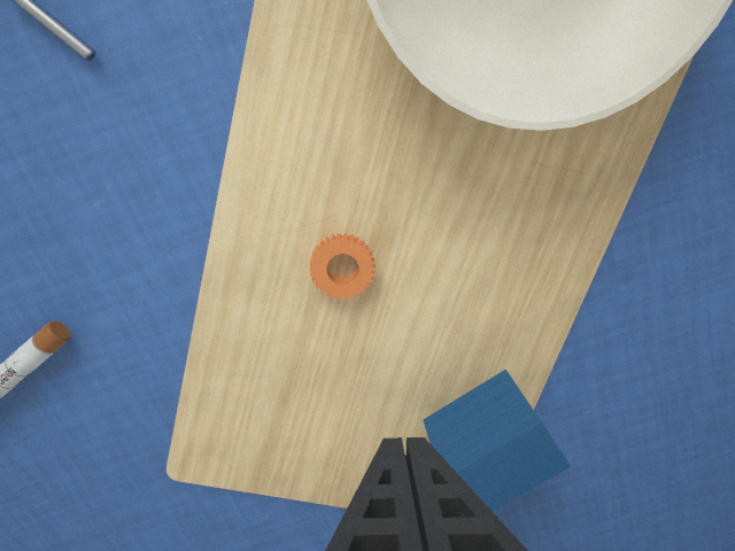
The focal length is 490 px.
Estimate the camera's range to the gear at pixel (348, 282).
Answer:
24.6 centimeters
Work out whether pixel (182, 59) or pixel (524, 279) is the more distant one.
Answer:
Pixel (524, 279)
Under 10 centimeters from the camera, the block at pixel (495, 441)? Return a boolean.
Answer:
False
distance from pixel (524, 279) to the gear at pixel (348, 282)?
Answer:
9.5 centimeters
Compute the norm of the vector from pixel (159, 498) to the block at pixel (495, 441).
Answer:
20.2 centimeters
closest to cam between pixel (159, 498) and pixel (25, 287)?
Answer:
Pixel (25, 287)
